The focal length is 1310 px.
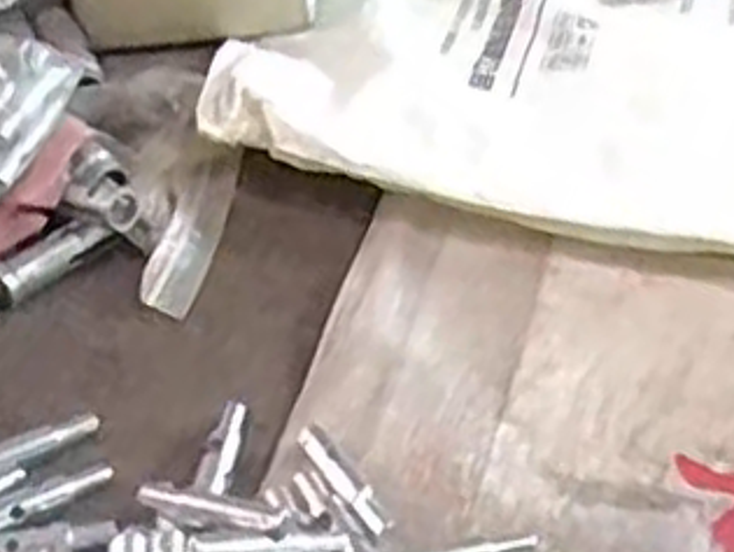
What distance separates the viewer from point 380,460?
0.46m

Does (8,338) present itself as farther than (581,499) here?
Yes

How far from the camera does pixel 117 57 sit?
2.237 ft

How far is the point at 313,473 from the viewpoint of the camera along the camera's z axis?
1.508 ft

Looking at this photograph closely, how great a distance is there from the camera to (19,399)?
1.642 ft

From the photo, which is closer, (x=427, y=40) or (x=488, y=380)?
(x=488, y=380)

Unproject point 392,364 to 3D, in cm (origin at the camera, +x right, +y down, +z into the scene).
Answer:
(1.0, 3.4, 50.2)

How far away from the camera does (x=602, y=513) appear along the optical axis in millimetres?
448

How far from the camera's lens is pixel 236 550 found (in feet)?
1.35

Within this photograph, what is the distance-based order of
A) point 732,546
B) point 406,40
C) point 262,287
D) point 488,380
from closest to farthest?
point 732,546
point 488,380
point 262,287
point 406,40

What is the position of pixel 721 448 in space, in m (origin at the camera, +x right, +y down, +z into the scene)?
(0.124, 0.060, 0.468)

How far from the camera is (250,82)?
1.944 ft

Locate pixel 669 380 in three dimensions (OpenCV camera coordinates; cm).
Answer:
(11.3, 3.9, 49.8)

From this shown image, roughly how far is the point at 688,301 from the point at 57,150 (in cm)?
27.0

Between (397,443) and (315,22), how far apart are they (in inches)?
11.49

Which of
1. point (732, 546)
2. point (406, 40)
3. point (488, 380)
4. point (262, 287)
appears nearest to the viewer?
point (732, 546)

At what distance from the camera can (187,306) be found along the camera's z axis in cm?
54.0

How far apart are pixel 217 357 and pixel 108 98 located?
16.7 centimetres

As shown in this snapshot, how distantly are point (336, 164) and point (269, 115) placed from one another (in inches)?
1.64

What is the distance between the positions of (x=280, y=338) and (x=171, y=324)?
1.81 inches

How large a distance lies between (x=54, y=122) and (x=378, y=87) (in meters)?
0.16

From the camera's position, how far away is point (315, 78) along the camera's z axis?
62.2 centimetres

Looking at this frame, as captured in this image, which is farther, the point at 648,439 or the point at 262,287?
the point at 262,287
